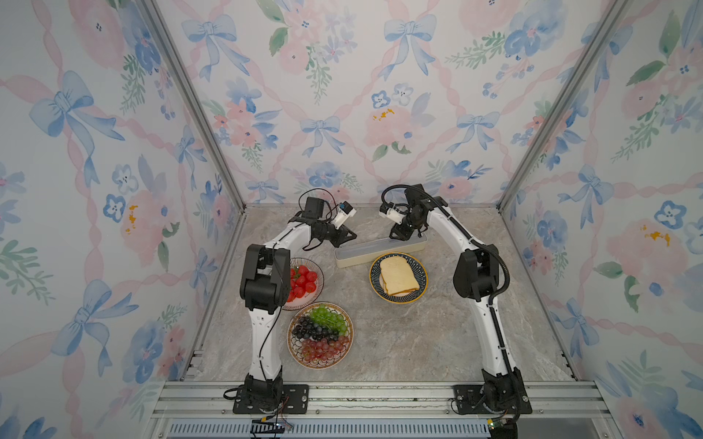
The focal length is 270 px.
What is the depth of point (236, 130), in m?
0.990
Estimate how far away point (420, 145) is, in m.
1.050
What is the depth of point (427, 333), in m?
0.880
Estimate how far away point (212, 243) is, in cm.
106.7
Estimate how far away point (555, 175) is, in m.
0.950
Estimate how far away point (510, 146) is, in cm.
104.1
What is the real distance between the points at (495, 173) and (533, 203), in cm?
18.8
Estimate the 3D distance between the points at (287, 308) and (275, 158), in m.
0.584
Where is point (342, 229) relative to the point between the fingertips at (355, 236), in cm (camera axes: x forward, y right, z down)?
-10.1, -4.4, -2.4
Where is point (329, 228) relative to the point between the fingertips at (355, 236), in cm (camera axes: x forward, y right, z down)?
-9.5, -8.5, -2.8
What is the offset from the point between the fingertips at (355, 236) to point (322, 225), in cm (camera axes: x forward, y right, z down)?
-10.4, -10.7, -3.9
